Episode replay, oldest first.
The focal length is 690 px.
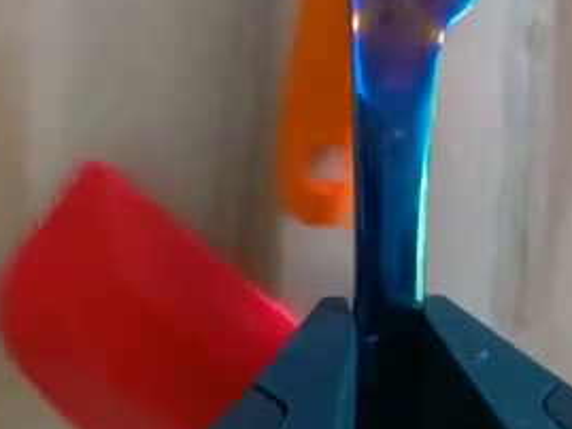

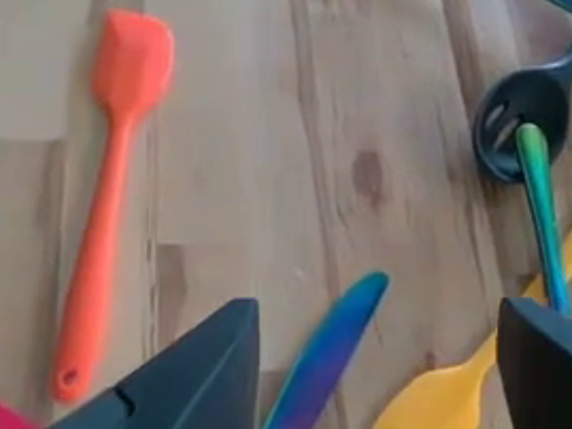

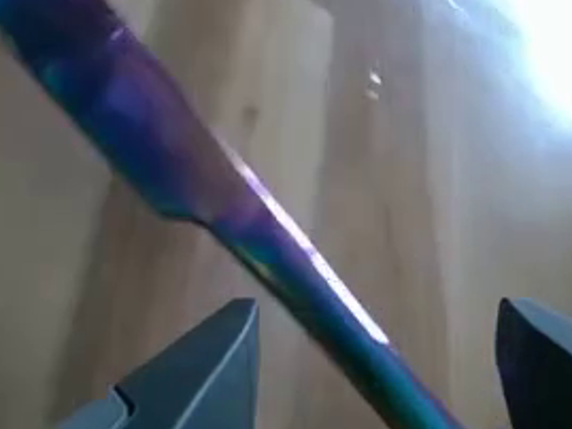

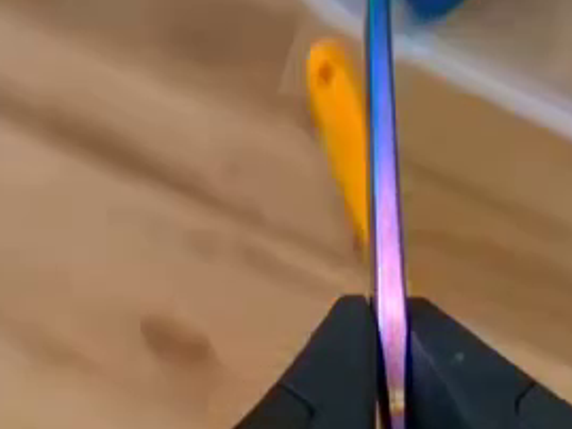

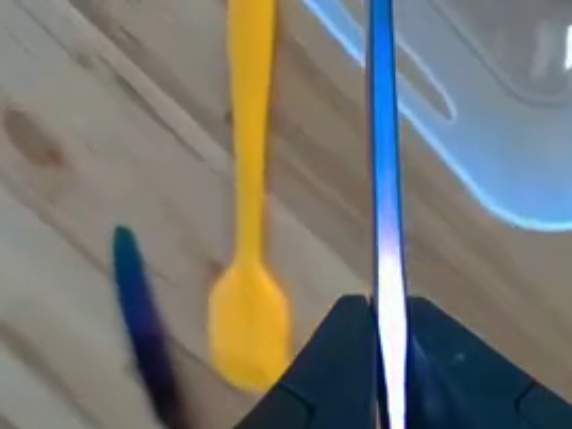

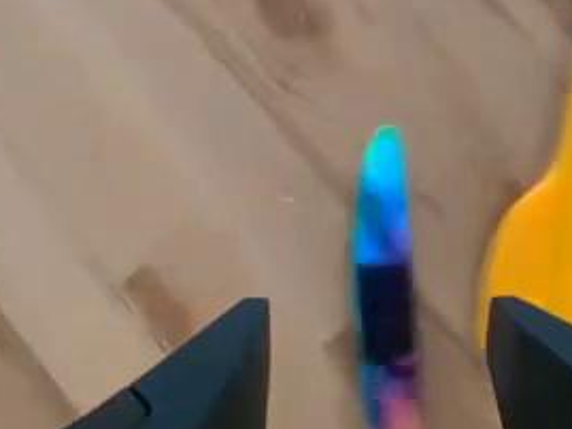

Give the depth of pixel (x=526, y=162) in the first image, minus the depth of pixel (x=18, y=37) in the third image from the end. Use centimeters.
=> -18.4 cm
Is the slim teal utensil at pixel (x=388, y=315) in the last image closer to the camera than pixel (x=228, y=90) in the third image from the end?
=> Yes
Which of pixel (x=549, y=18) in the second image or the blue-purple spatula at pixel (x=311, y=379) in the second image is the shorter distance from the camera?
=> The blue-purple spatula at pixel (x=311, y=379) in the second image
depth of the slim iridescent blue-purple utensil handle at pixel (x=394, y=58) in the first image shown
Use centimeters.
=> 9.2 cm
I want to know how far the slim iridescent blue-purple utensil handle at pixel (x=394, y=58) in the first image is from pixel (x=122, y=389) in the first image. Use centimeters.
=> 7.0 cm
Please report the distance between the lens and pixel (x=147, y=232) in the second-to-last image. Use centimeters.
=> 31.6 cm
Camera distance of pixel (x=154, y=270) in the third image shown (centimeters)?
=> 10.9 cm
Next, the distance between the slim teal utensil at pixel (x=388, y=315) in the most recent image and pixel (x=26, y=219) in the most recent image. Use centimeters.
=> 14.3 cm
